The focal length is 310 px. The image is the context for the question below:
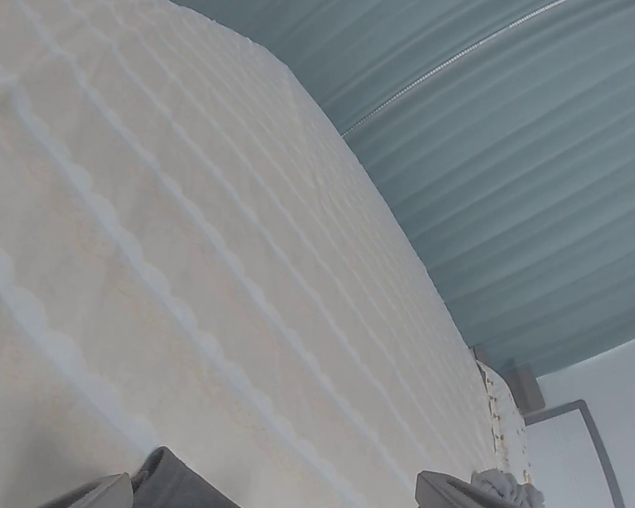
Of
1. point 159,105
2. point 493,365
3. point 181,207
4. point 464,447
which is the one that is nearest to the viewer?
point 181,207

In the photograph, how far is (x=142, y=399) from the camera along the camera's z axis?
135 mm

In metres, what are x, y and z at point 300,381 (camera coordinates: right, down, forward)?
(-0.013, 0.109, 0.252)

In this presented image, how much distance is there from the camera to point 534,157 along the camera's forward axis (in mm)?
1320

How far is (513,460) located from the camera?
855 millimetres

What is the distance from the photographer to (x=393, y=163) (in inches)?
58.26

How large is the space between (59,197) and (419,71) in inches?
59.87

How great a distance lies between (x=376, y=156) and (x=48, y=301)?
4.936ft

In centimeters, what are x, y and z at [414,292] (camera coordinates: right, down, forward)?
(26.5, 9.6, 83.7)

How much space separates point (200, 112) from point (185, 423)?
356 millimetres

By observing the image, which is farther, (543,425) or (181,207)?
(543,425)

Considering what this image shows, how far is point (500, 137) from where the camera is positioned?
4.369 ft

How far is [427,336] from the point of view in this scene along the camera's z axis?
72.7 cm

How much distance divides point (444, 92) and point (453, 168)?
338 millimetres

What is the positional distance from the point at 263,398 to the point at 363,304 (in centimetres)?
27.8

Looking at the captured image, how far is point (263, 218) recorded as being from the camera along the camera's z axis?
344 mm

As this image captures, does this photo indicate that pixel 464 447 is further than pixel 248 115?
Yes

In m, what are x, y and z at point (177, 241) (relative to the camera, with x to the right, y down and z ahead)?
(-0.103, -0.012, 0.219)

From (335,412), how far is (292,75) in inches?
45.53

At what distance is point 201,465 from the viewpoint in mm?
139

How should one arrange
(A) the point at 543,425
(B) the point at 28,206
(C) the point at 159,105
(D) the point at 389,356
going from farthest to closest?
(A) the point at 543,425 > (D) the point at 389,356 > (C) the point at 159,105 > (B) the point at 28,206

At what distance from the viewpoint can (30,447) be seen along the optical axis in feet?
0.256

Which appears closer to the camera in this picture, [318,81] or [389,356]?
[389,356]
